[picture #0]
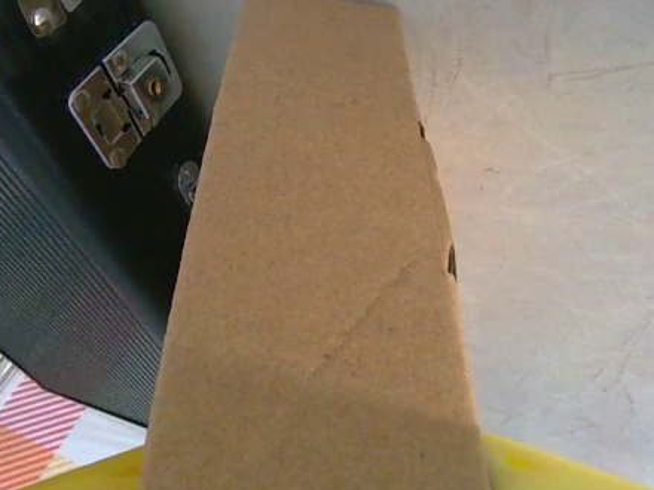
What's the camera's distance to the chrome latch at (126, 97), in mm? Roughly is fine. About 166 mm
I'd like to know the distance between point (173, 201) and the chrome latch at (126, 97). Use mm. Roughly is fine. About 42 mm
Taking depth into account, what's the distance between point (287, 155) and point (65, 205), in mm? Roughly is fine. About 94 mm
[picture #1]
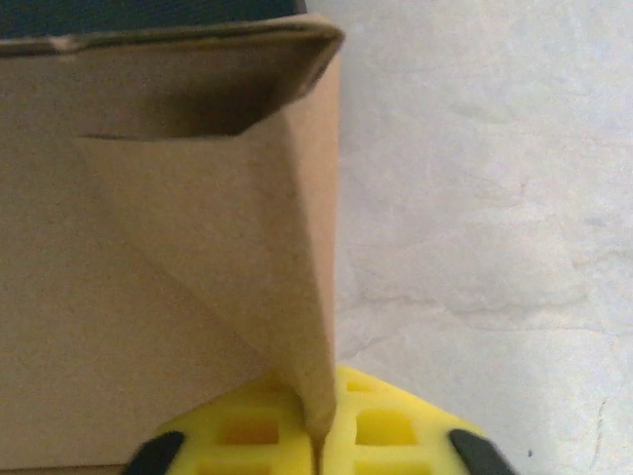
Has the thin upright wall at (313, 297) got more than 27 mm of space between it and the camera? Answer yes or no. Yes
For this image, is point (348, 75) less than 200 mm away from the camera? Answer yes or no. No
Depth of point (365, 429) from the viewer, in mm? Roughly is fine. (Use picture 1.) About 71 mm
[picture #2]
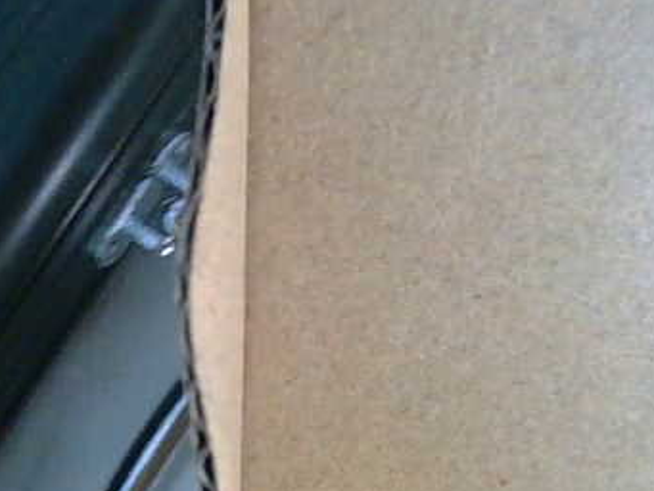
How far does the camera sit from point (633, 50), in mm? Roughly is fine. About 120 mm
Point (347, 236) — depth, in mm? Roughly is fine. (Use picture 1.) About 311 mm
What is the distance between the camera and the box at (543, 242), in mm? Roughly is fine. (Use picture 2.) About 113 mm
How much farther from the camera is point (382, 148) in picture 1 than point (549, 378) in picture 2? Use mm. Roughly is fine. 209 mm
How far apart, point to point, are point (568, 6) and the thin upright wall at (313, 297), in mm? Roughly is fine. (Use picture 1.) About 376 mm
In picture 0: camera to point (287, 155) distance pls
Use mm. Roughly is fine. About 103 mm
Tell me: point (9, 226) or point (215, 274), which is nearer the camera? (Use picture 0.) Point (215, 274)
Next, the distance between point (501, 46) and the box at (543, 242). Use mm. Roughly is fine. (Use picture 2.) About 29 mm
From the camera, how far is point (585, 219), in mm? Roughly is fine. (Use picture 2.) About 115 mm
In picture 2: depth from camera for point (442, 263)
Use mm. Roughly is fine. About 109 mm
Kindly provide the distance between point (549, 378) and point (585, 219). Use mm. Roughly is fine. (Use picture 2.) About 24 mm
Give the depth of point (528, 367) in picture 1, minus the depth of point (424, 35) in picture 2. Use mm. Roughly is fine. 164 mm
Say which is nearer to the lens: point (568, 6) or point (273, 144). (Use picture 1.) Point (273, 144)
